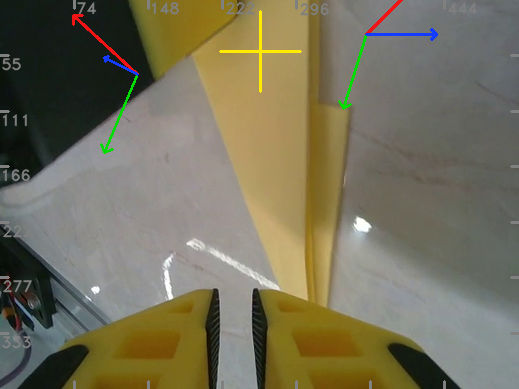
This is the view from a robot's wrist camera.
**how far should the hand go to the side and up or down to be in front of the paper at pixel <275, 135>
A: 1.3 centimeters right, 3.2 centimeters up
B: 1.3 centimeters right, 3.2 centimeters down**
A: 1.3 centimeters right, 3.2 centimeters up

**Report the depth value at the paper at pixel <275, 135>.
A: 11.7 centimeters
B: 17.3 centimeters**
A: 11.7 centimeters

